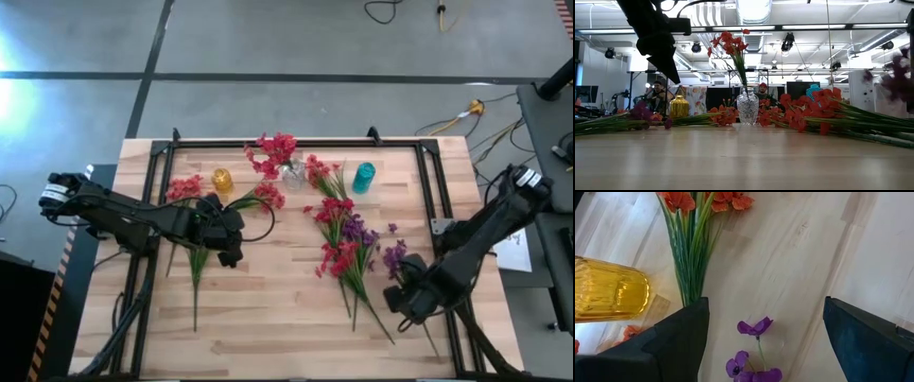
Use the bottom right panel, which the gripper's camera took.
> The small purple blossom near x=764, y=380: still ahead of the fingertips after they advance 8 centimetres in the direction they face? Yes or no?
no
